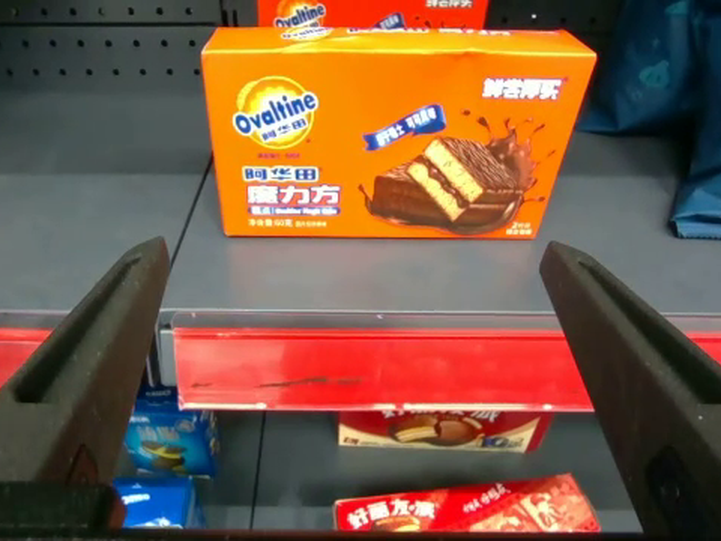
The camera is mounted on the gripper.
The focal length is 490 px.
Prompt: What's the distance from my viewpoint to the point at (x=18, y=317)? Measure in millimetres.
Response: Approximately 227 mm.

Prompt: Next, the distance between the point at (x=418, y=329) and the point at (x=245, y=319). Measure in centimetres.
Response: Around 8.5 cm.

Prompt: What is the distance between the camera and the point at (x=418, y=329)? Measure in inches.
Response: 9.6 in from the camera.

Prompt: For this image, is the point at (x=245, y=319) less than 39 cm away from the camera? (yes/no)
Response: Yes.

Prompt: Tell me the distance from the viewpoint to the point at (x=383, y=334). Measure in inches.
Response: About 9.6 in.

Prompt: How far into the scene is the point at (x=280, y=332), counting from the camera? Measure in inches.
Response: Roughly 9.4 in.

